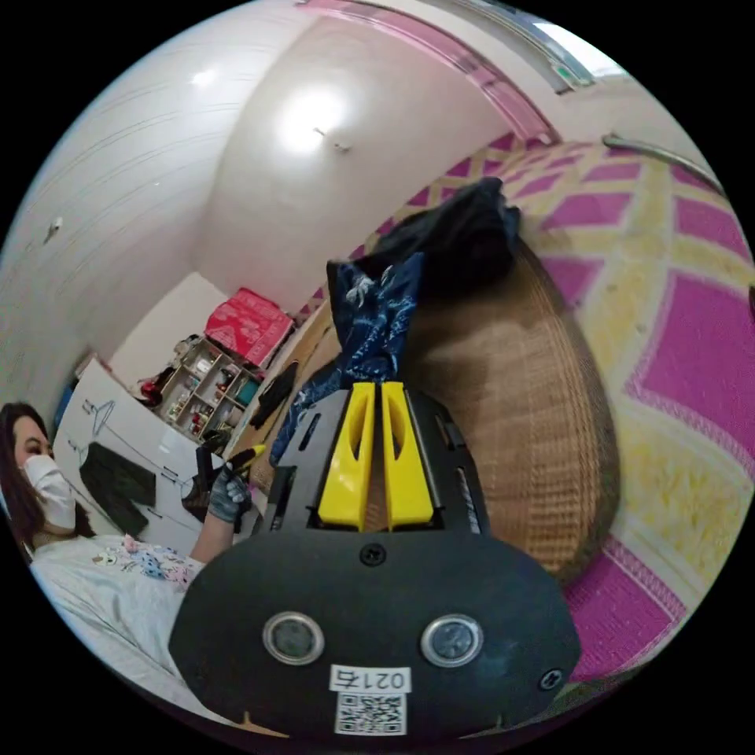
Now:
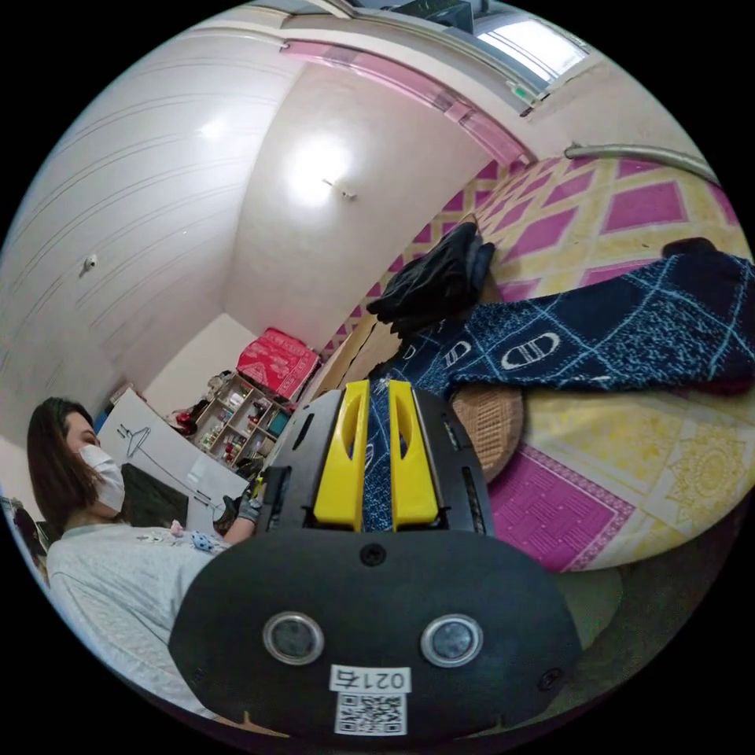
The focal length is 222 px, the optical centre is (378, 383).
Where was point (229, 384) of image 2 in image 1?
[196, 350]
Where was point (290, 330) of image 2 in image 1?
[263, 291]
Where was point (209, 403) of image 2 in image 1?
[175, 370]
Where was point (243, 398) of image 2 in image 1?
[211, 364]
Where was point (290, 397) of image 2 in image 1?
[260, 364]
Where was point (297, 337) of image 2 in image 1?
[270, 299]
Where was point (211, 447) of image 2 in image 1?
[177, 419]
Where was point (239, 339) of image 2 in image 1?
[208, 300]
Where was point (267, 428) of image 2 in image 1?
[235, 396]
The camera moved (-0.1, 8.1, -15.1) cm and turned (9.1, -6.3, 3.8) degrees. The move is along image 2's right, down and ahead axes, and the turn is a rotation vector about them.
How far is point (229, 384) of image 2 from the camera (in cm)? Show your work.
In image 1: (196, 350)
Lens distortion: too large to triangulate
Depth by eye ≈ 279.3 cm
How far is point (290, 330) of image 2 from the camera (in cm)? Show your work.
In image 1: (263, 291)
Lens distortion: too large to triangulate
Depth by eye ≈ 316.2 cm
